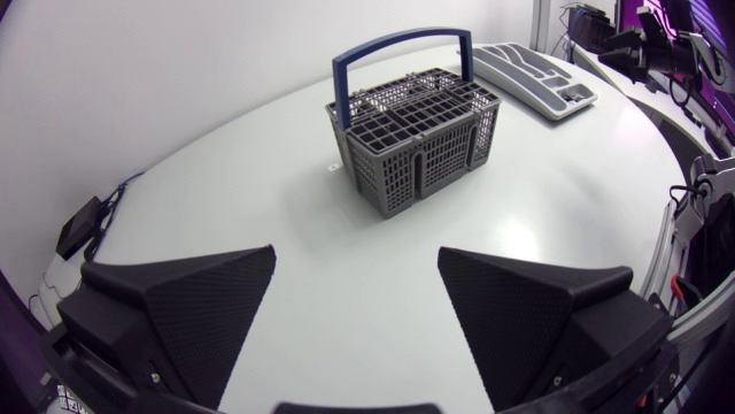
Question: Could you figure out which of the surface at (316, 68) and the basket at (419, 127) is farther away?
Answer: the surface at (316, 68)

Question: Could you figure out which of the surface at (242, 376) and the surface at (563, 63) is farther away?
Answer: the surface at (563, 63)

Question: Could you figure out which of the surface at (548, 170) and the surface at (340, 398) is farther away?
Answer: the surface at (548, 170)

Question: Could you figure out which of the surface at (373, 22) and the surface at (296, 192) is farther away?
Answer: the surface at (373, 22)

